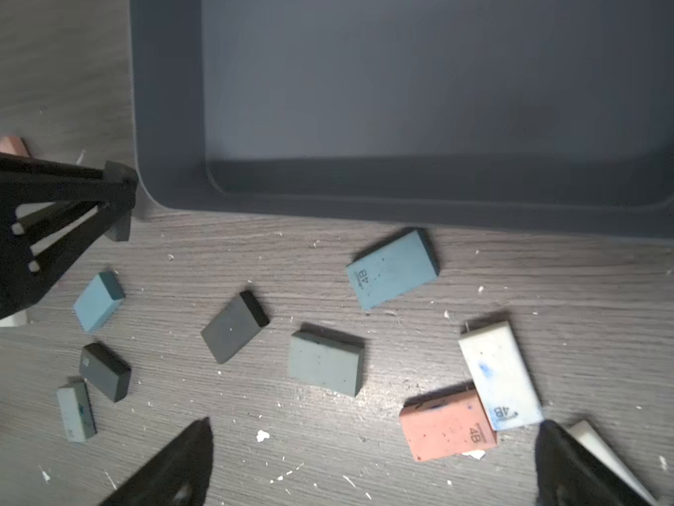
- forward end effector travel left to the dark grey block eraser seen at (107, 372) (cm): 12.8
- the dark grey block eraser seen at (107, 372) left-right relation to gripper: left
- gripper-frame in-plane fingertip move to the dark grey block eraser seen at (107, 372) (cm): left 21.6 and down 11.2
